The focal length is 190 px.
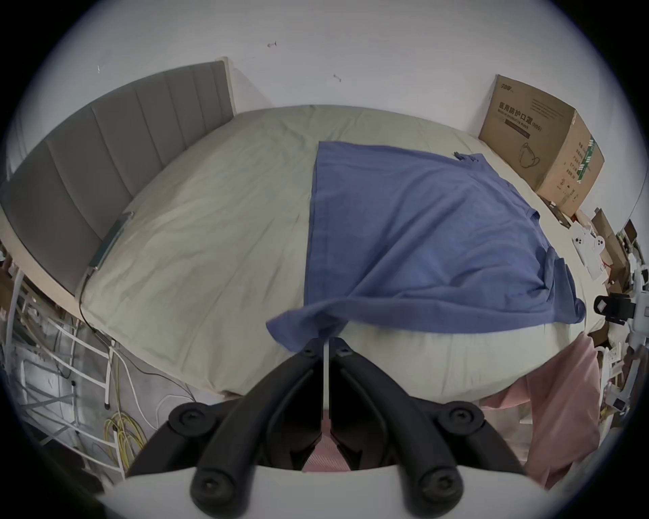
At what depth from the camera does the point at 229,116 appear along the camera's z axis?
29.41 inches

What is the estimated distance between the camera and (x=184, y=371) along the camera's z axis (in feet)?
0.478

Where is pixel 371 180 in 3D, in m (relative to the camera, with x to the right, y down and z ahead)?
(0.089, -0.151, 0.337)

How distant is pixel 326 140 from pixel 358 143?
0.281 feet

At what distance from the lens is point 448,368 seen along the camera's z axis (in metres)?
0.158

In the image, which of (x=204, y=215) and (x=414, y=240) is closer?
(x=414, y=240)

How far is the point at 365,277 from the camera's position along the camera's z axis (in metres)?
0.213

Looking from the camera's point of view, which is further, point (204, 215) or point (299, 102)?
point (299, 102)

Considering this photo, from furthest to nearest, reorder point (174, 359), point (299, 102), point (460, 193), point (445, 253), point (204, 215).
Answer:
point (299, 102)
point (460, 193)
point (204, 215)
point (445, 253)
point (174, 359)

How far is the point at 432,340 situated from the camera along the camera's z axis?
178mm

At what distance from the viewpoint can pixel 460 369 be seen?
155 mm

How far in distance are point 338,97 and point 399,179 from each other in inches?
32.71

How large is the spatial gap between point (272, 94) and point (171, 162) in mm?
683

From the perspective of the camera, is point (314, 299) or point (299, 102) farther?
point (299, 102)

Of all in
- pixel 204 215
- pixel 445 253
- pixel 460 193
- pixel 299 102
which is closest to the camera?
pixel 445 253

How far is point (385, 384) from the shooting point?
6.1 centimetres

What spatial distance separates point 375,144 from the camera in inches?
17.77

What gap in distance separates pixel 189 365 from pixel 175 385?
0.041 m

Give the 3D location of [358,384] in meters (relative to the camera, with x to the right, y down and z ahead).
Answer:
(0.013, 0.049, 0.065)

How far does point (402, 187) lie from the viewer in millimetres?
329

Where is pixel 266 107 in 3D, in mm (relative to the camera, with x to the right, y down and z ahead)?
(-329, -859, 821)

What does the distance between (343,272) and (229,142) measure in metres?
0.580

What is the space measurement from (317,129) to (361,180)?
13.18 inches
